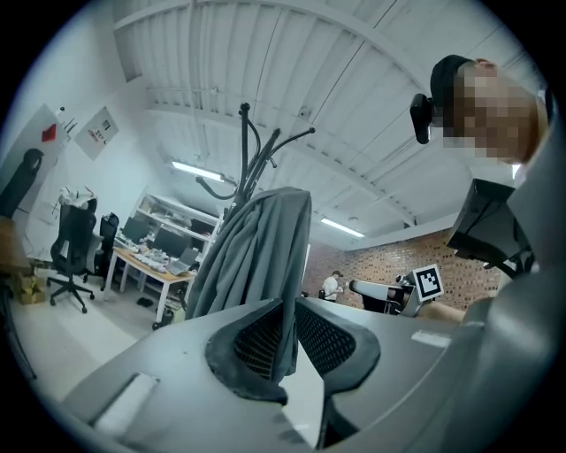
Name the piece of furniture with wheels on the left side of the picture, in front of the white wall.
a black office chair
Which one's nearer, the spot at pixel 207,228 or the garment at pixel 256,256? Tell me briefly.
Closer: the garment at pixel 256,256
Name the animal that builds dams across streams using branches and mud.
beaver
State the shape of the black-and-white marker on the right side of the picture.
square
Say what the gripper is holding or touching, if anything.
grey cloth
